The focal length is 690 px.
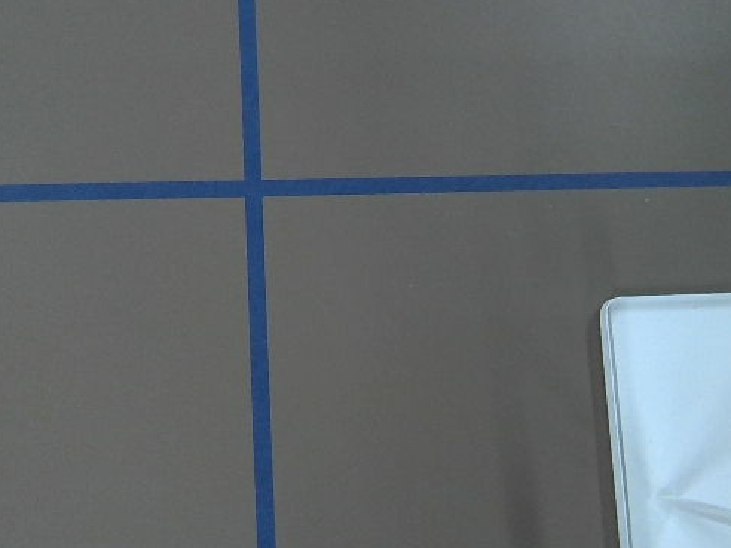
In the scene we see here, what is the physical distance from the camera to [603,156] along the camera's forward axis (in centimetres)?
43.7

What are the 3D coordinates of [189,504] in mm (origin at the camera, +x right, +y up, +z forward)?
(-96, -125, 376)

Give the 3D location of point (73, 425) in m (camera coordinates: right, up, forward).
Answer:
(-0.158, -0.082, 0.374)

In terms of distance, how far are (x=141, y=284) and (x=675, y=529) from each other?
0.34 m

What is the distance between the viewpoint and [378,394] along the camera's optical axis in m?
0.40

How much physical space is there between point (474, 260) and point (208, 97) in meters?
0.19

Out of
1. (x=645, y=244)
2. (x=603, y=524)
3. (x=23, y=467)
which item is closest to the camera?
(x=23, y=467)

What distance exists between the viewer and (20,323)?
0.38m

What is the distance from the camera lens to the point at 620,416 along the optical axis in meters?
0.41

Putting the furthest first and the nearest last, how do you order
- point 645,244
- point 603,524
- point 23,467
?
point 645,244
point 603,524
point 23,467

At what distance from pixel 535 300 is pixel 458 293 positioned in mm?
48

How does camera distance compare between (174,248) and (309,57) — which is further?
(309,57)

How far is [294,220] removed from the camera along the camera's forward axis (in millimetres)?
407

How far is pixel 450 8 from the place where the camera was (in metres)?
0.44

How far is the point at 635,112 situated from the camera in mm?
444

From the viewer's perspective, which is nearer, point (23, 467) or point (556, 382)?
point (23, 467)

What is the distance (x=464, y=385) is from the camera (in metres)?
0.40

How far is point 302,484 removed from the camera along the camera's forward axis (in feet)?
1.26

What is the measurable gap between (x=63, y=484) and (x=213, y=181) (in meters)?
0.18

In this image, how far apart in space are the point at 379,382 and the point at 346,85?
181 mm

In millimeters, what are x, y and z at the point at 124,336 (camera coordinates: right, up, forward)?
(-134, -35, 385)

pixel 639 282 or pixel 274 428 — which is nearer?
pixel 274 428

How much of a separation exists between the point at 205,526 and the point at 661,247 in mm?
319
